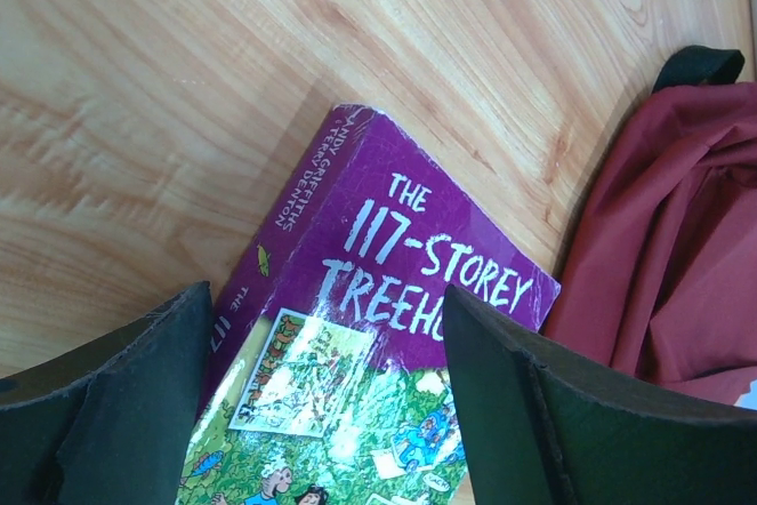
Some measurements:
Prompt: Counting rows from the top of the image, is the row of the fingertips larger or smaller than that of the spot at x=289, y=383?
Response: smaller

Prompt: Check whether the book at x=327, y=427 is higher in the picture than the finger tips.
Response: no

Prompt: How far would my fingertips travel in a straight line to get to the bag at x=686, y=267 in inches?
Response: 10.2 inches

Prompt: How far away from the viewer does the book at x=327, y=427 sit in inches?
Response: 6.5 inches

